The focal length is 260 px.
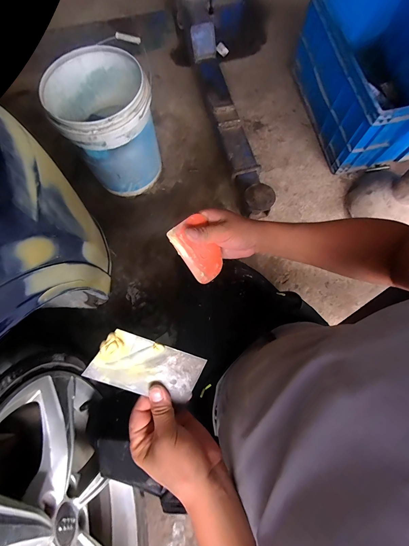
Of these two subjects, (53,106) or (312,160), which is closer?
(53,106)

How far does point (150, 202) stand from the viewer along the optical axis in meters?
1.038

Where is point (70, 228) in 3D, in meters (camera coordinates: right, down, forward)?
(-0.212, -0.070, 0.412)

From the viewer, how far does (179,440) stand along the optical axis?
28.6 cm

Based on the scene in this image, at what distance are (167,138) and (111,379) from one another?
3.462 feet

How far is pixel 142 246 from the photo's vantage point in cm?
98.5

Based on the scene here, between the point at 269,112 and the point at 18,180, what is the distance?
1.074 metres

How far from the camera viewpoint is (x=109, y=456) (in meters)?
0.531

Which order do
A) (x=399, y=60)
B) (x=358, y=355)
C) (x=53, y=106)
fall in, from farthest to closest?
(x=399, y=60), (x=53, y=106), (x=358, y=355)

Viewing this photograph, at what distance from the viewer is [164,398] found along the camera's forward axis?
308mm

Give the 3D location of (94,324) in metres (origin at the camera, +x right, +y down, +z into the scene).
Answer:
(-0.365, 0.172, 0.867)

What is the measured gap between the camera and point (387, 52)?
3.213 ft

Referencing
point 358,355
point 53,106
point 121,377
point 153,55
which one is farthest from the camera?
point 153,55

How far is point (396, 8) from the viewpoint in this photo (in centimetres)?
85.4

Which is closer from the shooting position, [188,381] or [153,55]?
[188,381]

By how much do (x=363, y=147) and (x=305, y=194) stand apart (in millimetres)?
228

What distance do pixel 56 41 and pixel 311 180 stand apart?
4.540 ft

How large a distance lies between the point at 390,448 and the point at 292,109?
49.05 inches

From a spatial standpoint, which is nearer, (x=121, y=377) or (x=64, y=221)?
(x=121, y=377)

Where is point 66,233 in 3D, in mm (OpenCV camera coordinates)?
(-211, -60, 397)

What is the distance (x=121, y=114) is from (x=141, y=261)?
0.458 meters

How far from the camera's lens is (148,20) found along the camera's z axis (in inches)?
47.37

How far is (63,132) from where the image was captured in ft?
2.384
